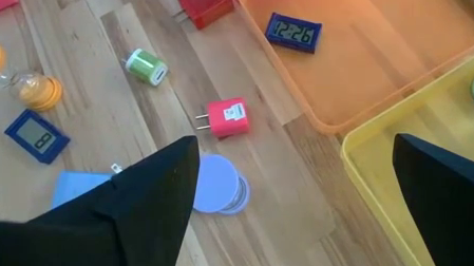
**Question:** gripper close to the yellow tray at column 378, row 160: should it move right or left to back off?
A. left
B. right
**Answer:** A

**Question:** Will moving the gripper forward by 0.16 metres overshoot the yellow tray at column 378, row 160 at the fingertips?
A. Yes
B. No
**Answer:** B

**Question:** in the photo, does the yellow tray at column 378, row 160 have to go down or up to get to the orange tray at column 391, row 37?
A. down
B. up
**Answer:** B

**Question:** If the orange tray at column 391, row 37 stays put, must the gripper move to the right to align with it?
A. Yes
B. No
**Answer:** A

